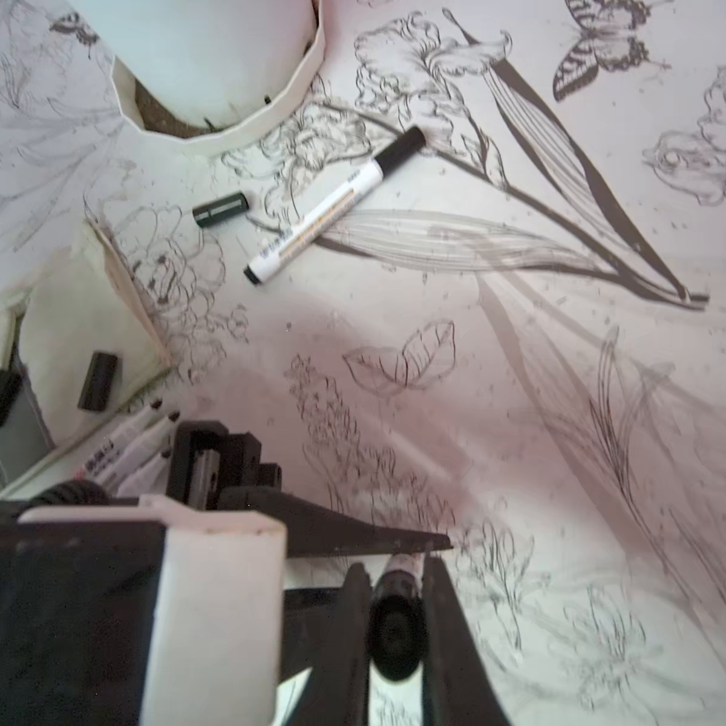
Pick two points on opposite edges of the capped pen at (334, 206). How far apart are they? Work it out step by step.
Real size: about 13.8 cm
Edges: (249, 279), (422, 132)
Size in pixels = sqrt((422 - 249)^2 + (279 - 132)^2) = 227 px
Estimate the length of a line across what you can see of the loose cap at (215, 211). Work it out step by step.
Real size: about 3.7 cm
Edges: (194, 220), (247, 199)
Size in pixels = sqrt((247 - 194)^2 + (220 - 199)^2) = 57 px
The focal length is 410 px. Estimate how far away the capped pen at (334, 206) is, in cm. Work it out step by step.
Depth = focal length * real size / size in pixels = 410 * 13.8 / 227 = 24.9 cm
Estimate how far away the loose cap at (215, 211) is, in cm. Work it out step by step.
Depth = focal length * real size / size in pixels = 410 * 3.7 / 57 = 26.6 cm
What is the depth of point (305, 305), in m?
0.251
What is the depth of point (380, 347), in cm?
23.6
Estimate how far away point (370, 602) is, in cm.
8.5
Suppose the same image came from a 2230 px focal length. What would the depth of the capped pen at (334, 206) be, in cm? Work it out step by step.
Depth = focal length * real size / size in pixels = 2230 * 13.8 / 227 = 135.6 cm
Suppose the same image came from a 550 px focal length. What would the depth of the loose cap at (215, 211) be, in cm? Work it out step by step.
Depth = focal length * real size / size in pixels = 550 * 3.7 / 57 = 35.7 cm
